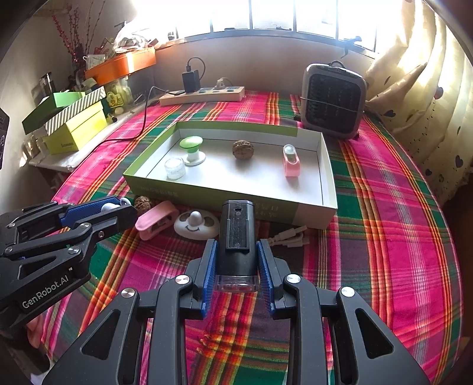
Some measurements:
(1) The pink-and-mint clip at pixel (161, 217) and the power strip: which is further from the camera?
1) the power strip 2) the pink-and-mint clip
Solution: 1)
(2) How wide is the black bike light where the fingers would close on it?
Solution: 23 mm
(3) Which of these two is further from the camera: the small heater, the black bike light?
1) the black bike light 2) the small heater
Solution: 2)
